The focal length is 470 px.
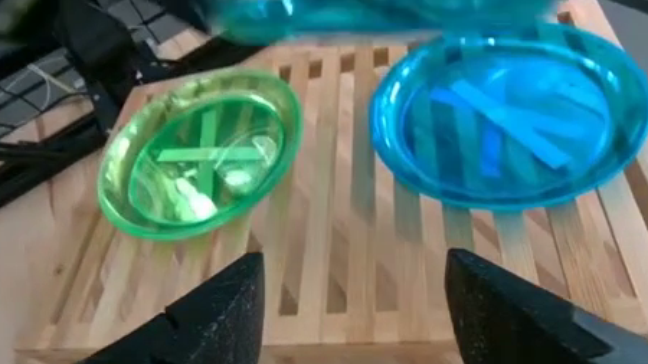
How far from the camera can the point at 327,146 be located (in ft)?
1.078

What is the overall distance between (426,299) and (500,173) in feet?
0.289

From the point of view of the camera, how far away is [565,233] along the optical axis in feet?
0.793

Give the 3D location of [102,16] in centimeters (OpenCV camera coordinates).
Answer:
(-28.5, -21.3, 59.6)

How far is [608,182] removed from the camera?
0.254 metres

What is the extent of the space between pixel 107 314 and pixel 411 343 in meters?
0.189

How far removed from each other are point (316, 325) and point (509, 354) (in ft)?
0.587

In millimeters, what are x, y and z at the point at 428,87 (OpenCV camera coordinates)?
(73, -66, 330)

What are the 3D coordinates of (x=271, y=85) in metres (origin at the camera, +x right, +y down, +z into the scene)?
(-0.041, -0.076, 0.368)

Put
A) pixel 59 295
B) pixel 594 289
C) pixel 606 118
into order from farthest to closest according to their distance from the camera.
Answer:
pixel 59 295
pixel 606 118
pixel 594 289

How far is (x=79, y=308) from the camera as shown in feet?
0.973

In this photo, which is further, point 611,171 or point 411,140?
point 411,140

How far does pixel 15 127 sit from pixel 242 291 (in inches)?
35.63

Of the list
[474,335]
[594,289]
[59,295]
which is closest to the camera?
[474,335]

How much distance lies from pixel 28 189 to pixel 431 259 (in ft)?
2.144

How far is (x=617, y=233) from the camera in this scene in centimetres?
23.4

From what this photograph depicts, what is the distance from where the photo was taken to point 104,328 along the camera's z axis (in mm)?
282

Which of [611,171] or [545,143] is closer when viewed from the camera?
[611,171]

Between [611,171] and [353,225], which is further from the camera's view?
[353,225]

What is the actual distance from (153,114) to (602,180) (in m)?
0.325

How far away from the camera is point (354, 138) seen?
0.327m

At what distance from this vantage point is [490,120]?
299 mm

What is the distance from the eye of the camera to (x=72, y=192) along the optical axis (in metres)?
0.649
